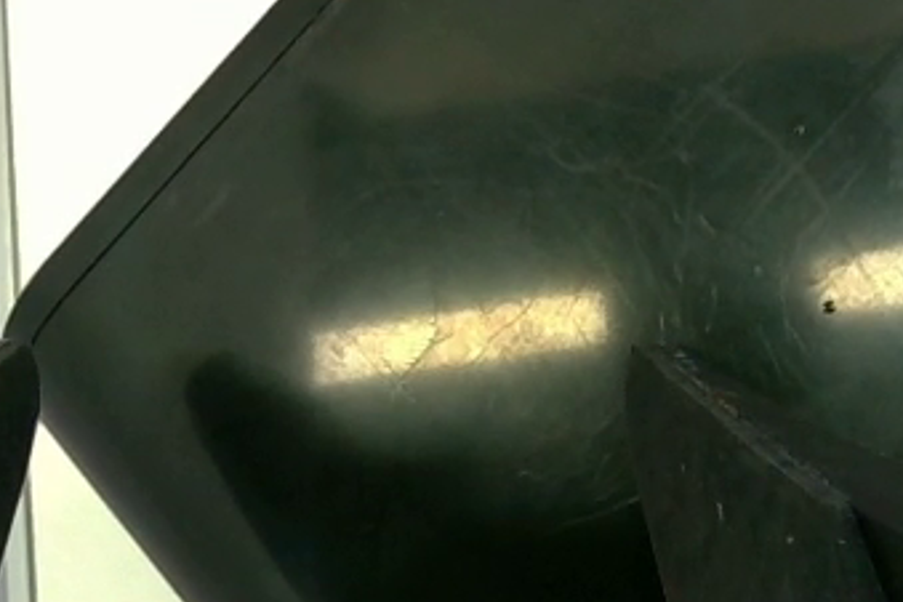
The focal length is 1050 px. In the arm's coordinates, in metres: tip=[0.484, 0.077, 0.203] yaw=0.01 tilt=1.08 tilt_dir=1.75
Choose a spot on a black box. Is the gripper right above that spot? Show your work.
Black box: at (627, 137)
Spot straight below the gripper: (364, 377)
Offset right in the picture ≈ 0.042 m
Offset up in the picture ≈ 0.035 m
Picture right, in the arm's axes = (cos(yaw), sin(yaw)) = (cos(0.01), sin(0.01)) = (1.000, 0.010)
Picture up, in the arm's axes = (-sin(yaw), cos(yaw)) = (-0.010, 1.000)
Move = offset right × picture right + offset up × picture up = 0.042 × (1.000, 0.010) + 0.035 × (-0.010, 1.000) = (0.042, 0.035) m
New position = tip + move = (0.484, 0.077) + (0.042, 0.035) = (0.526, 0.112) m
Distance to move = √(0.042² + 0.035²) = 0.055 m
Lined up (within 0.02 m)? 0.055 ≥ 0.02, so no
